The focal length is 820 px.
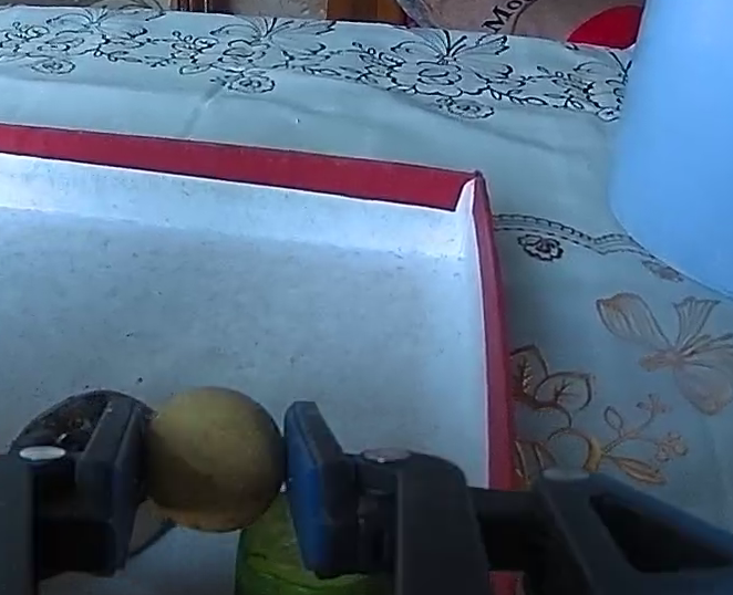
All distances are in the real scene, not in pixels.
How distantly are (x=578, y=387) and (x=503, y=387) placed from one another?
6.3 cm

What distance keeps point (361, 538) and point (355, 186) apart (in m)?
0.203

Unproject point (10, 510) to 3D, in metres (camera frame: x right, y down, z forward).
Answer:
(-0.036, 0.023, 0.078)

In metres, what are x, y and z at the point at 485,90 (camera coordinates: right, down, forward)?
(0.071, -0.118, 0.466)

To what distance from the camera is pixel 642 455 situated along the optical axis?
0.756 ft

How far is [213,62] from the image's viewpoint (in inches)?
18.55

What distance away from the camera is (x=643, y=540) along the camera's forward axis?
3.23 inches

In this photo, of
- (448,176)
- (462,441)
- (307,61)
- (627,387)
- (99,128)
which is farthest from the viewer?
(307,61)

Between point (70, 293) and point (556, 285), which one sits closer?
point (70, 293)

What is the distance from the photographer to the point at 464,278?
28.5cm

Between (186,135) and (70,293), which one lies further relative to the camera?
(186,135)

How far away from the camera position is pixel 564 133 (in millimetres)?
421

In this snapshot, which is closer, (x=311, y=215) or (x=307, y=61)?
(x=311, y=215)

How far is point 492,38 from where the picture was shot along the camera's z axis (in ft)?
1.788

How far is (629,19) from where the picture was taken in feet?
3.165

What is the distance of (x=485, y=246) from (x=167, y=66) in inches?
10.89

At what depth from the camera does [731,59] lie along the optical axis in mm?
282

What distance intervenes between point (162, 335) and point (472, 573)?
7.58 inches

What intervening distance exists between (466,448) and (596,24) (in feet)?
2.717

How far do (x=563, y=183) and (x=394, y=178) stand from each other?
0.117 m

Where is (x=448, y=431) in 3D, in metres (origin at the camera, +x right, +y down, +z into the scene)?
(0.024, 0.038, 0.230)

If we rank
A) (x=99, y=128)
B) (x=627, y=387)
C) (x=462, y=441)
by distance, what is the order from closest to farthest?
(x=462, y=441) < (x=627, y=387) < (x=99, y=128)

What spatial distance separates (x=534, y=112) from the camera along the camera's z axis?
44.0cm
